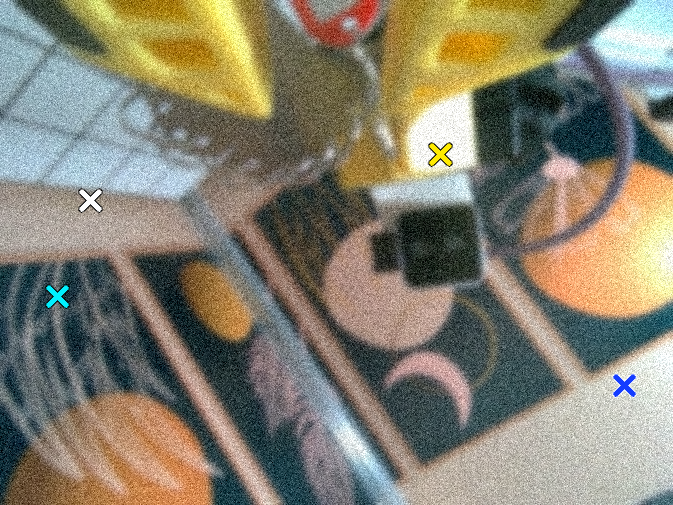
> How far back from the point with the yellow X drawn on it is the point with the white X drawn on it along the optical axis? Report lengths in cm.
53.8 centimeters
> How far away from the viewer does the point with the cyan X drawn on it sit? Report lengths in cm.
52.5 centimeters
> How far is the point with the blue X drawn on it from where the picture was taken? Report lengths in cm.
68.2 centimeters
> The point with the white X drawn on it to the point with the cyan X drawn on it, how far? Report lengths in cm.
20.7 centimeters
